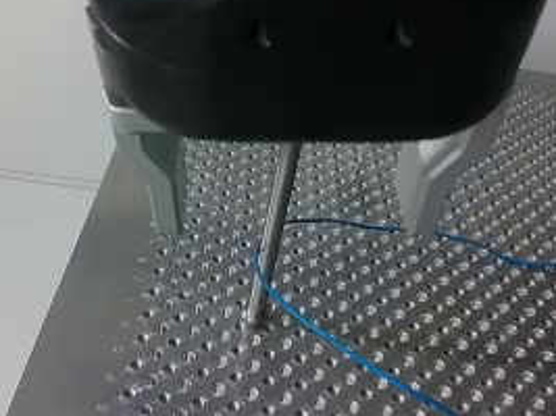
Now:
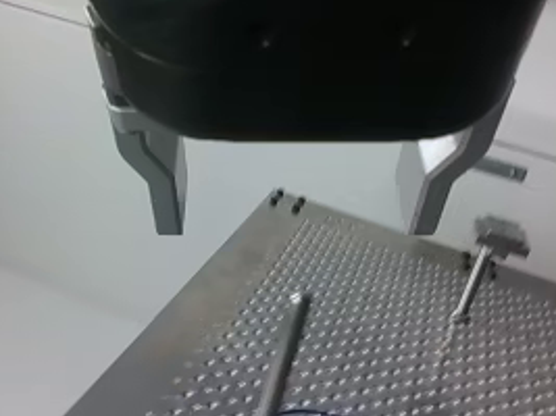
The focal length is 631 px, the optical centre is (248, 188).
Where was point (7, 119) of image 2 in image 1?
out of view
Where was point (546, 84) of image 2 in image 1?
out of view
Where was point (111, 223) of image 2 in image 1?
out of view
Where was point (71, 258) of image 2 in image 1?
out of view
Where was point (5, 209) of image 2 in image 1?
out of view
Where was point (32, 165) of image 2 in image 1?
out of view
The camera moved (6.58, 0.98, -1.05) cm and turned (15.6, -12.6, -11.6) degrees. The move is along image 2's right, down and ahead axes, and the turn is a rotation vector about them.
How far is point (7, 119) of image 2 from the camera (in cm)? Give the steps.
Match in image 1: out of view, so can't triangulate
Depth by eye ≈ 152.4 cm
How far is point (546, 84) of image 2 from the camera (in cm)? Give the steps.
Match in image 1: out of view, so can't triangulate
Depth by eye ≈ 132.2 cm
